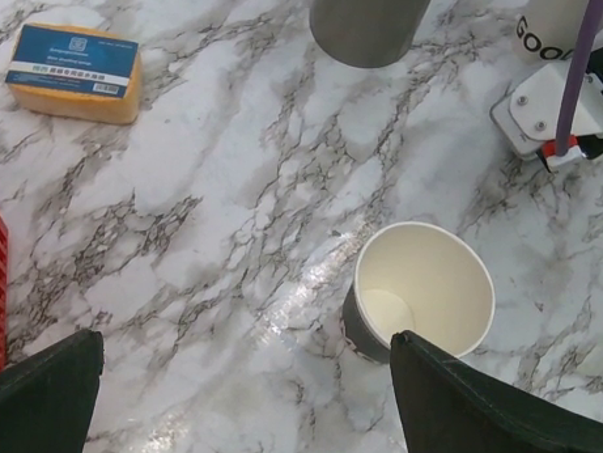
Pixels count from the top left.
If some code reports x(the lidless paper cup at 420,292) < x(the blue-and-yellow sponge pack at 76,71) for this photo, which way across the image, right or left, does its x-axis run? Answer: Left
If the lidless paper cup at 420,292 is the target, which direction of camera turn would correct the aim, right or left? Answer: Right
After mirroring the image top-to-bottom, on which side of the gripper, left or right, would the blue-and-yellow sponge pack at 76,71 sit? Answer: Left
